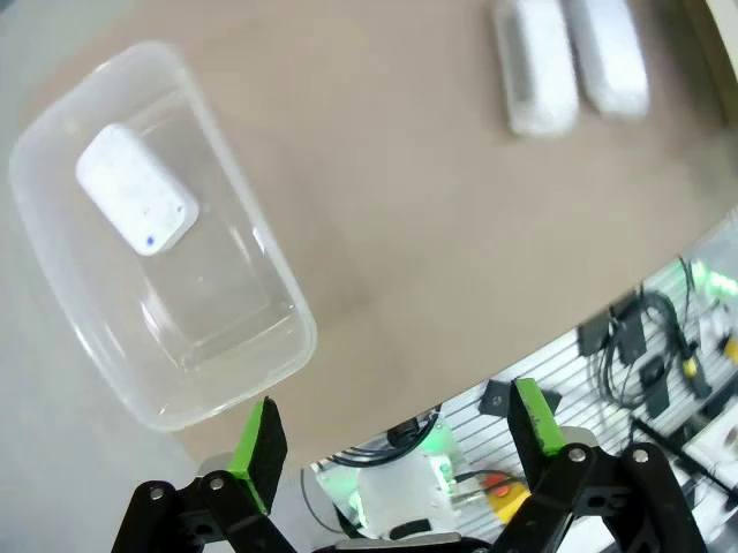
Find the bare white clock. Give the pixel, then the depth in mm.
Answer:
(133, 189), 356 mm

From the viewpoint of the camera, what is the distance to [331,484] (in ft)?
2.142

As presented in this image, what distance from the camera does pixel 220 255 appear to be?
429 millimetres

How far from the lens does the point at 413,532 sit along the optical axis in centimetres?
47.2

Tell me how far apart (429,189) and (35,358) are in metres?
1.317

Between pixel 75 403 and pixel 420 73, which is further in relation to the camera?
pixel 75 403

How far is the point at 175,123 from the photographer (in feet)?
1.289

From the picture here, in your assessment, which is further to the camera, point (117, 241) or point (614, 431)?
point (614, 431)

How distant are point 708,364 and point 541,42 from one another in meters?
0.856

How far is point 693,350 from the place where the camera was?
2.192 ft

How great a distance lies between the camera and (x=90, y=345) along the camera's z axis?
0.331 m

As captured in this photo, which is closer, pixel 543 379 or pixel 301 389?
pixel 301 389

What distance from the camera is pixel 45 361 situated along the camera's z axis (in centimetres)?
102.2

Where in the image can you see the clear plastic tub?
(243, 312)

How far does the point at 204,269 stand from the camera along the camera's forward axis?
0.429 m

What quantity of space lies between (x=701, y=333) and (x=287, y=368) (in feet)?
2.872

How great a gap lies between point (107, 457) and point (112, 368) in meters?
1.154

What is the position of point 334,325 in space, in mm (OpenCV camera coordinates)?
(-37, 48, 461)

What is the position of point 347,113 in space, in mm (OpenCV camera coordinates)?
(-22, -176, 414)
